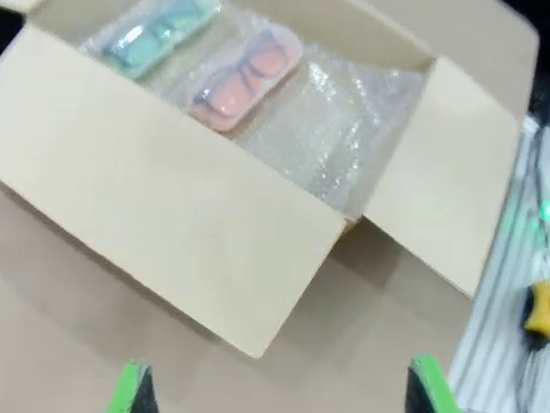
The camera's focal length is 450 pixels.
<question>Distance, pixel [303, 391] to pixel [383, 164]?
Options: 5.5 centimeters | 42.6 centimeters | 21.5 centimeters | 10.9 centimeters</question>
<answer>21.5 centimeters</answer>
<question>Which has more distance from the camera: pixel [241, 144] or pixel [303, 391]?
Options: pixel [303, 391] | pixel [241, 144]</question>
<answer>pixel [241, 144]</answer>
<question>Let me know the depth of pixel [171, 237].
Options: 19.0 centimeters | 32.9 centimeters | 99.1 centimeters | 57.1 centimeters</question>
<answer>32.9 centimeters</answer>
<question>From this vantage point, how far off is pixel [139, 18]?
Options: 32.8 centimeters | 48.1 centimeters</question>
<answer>48.1 centimeters</answer>
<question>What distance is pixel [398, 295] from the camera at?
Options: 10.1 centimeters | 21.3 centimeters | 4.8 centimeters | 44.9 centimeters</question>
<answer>44.9 centimeters</answer>
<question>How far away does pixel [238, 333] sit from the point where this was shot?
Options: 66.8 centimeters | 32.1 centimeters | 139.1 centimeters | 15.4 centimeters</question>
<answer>32.1 centimeters</answer>
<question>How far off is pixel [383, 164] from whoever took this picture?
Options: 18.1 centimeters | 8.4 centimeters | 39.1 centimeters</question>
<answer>39.1 centimeters</answer>
